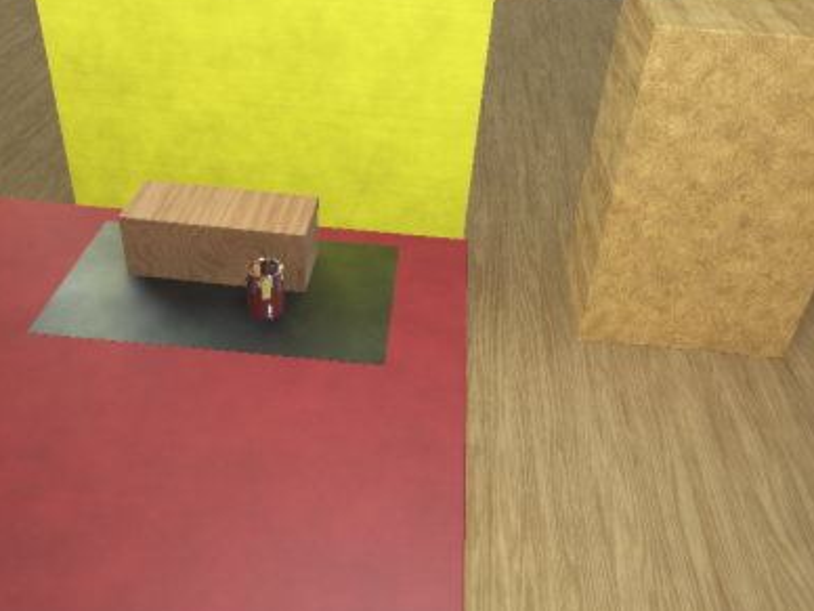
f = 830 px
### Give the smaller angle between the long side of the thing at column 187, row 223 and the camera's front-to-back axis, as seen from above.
around 88 degrees

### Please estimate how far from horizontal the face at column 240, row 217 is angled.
around 1 degree

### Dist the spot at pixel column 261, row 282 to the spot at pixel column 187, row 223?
around 4.6 in

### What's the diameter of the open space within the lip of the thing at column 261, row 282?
around 1.3 in

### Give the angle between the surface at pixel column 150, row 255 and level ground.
around 90 degrees

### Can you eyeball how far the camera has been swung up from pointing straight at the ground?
around 56 degrees

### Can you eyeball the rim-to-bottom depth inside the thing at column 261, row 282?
around 2.1 in

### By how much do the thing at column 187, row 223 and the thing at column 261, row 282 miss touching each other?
around 0.8 in

